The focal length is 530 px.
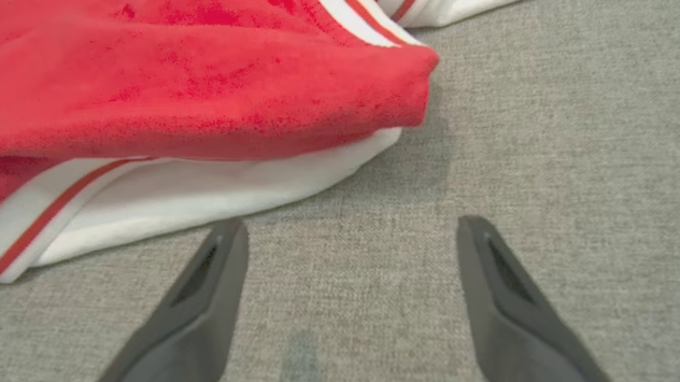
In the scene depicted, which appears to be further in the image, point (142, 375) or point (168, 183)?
point (168, 183)

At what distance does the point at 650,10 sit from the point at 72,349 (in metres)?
0.22

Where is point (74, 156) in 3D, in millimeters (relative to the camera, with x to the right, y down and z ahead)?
(-73, -10, 144)

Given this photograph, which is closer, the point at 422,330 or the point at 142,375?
the point at 142,375

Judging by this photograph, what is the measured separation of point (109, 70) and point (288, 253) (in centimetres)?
7.3

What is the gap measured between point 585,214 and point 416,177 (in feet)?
0.15

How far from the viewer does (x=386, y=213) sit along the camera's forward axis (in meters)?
0.15

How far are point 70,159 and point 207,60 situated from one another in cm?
5.5

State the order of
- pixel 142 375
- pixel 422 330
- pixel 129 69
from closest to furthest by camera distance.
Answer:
pixel 142 375 → pixel 422 330 → pixel 129 69

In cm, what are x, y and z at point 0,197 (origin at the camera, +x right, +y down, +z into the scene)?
(-10.1, 0.2, 15.4)

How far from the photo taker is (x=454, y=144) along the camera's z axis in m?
0.16

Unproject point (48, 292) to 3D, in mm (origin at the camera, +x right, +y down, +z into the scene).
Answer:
(-88, 31, 158)

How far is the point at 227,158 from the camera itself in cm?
14.9

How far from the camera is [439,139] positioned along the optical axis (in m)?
0.17

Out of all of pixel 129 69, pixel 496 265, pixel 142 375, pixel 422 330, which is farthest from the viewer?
pixel 129 69

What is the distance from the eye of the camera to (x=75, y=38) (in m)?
0.15

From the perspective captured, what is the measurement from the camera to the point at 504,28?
19.6cm

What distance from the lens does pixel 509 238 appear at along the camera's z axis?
5.43 inches

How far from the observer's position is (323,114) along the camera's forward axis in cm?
13.1

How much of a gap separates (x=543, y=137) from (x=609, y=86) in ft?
0.10

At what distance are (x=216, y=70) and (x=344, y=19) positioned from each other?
4.6cm

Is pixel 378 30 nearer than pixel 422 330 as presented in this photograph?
No

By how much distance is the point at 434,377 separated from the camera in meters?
0.12
